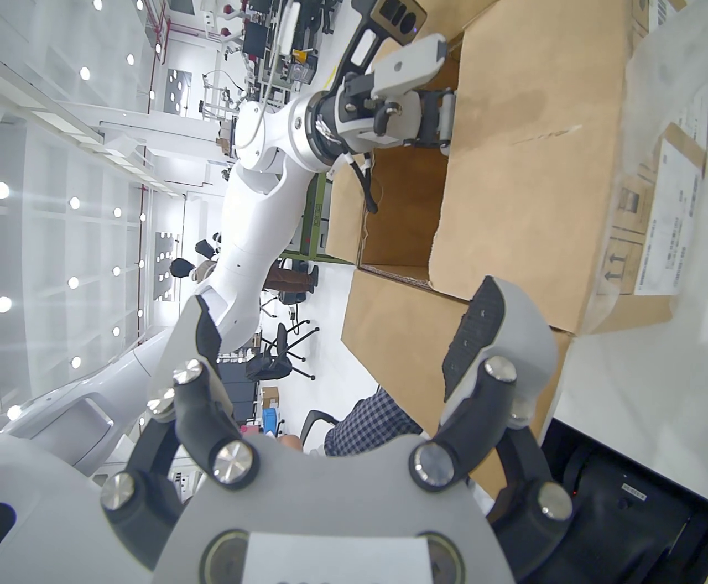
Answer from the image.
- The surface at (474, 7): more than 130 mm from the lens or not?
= Yep
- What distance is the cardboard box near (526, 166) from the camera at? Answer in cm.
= 17
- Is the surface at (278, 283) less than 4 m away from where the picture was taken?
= Yep
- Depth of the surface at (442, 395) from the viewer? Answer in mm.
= 222
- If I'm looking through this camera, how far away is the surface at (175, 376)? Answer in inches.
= 3
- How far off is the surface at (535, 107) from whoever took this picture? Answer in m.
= 0.16
